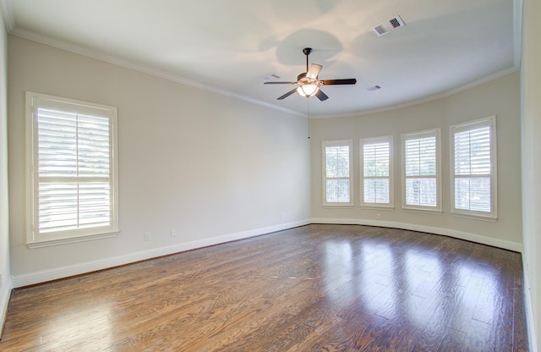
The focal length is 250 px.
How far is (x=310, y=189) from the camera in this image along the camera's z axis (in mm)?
7129

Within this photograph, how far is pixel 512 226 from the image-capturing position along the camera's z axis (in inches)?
169

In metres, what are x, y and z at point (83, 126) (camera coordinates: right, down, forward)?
(-2.53, -0.67, 3.43)

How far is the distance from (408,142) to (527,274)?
3.83 meters

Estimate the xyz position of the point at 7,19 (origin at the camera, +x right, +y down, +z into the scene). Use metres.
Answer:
(-2.84, -1.68, 2.74)

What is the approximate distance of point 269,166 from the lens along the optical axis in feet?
19.7

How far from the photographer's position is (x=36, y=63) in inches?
124

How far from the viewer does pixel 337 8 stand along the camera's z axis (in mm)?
2678

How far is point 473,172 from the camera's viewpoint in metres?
4.82

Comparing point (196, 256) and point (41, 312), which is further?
point (196, 256)

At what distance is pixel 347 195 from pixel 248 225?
2964mm

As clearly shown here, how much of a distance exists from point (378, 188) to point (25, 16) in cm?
696

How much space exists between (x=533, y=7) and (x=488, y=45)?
2.31 m

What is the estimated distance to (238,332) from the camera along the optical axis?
7.00 feet

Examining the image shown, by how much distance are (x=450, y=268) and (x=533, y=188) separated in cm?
218

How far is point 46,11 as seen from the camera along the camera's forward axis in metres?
2.73

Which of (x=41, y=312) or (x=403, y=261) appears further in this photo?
(x=403, y=261)

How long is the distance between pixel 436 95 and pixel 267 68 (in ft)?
12.8

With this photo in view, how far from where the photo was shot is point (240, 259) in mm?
4051

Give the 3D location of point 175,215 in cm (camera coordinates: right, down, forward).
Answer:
(-163, 68, 437)

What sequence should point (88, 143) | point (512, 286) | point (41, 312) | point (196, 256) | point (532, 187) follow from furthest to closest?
point (196, 256) > point (88, 143) > point (512, 286) > point (41, 312) > point (532, 187)

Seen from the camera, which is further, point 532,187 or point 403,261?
point 403,261

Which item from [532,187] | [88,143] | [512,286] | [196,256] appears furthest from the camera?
[196,256]
